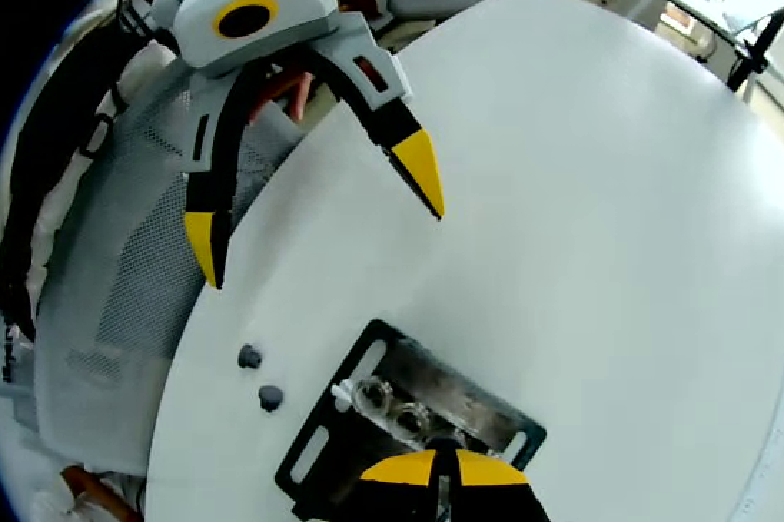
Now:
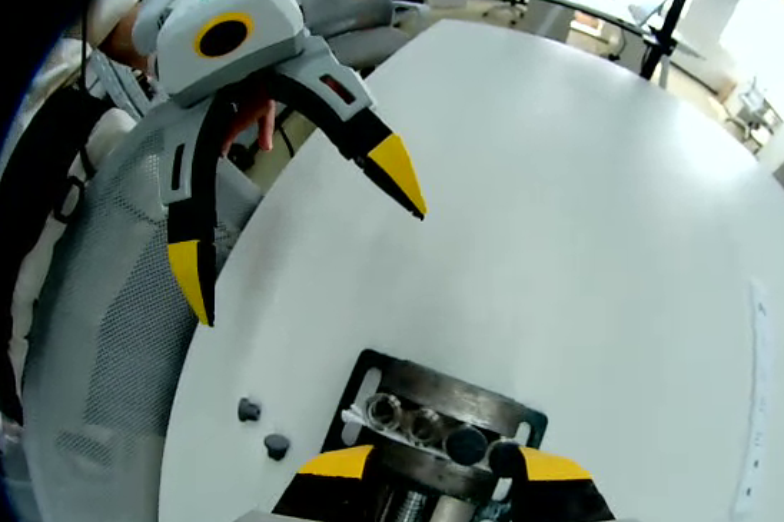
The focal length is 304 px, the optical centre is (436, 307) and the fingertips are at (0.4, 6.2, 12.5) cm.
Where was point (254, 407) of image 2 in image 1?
[256, 355]
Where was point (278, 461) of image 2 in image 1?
[269, 412]
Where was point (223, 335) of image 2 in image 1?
[236, 280]
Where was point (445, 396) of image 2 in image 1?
[441, 395]
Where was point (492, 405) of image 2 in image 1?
[488, 415]
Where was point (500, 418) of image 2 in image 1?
[491, 430]
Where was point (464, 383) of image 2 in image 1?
[466, 383]
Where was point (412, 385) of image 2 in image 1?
[411, 374]
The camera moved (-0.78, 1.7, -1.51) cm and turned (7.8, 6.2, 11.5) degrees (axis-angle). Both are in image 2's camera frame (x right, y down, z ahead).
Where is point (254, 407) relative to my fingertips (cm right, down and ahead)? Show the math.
Match in image 1: (256, 355)
Lens distortion: too large to triangulate
Depth by eye ~ 18.8 cm
Right of the camera ~ -13.5 cm
Down from the camera ~ 7.4 cm
From the fingertips = (right, down, depth) - fingertips = (-13.5, 7.4, 18.8) - (0.4, 6.2, 12.5) = (-13.9, 1.2, 6.3) cm
If I closed now, would that point be between the fingertips? no
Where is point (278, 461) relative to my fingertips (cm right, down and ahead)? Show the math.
Match in image 1: (269, 412)
Lens distortion: too large to triangulate
Depth by eye ~ 17.7 cm
Right of the camera ~ -11.4 cm
Down from the camera ~ 11.1 cm
From the fingertips = (right, down, depth) - fingertips = (-11.4, 11.1, 17.7) - (0.4, 6.2, 12.5) = (-11.8, 4.9, 5.2) cm
If I closed now, would that point be between the fingertips? no
